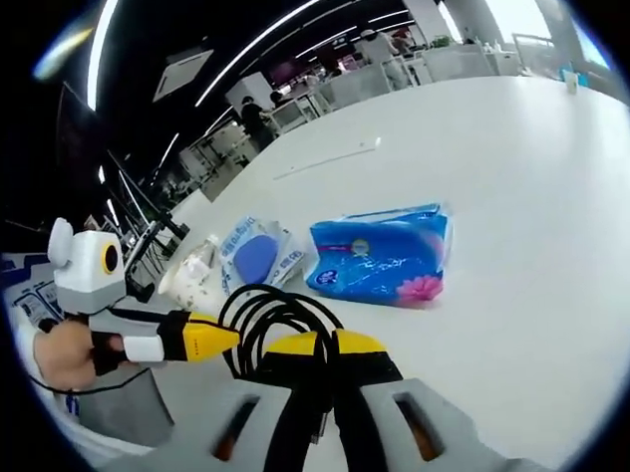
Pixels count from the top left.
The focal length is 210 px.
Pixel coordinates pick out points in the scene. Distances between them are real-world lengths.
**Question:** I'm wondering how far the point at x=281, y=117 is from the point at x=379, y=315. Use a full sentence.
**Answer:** Taking depth into account, the point at x=379, y=315 and the point at x=281, y=117 are 118.5 inches apart.

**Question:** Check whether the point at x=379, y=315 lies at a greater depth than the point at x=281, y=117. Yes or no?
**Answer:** No.

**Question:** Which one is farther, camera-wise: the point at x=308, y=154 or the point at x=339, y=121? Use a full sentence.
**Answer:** Of the two, the point at x=308, y=154 and the point at x=339, y=121, the farther is the point at x=339, y=121.

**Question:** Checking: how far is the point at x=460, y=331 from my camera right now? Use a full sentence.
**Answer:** From where the picture was taken, the point at x=460, y=331 is about 4.4 inches away.

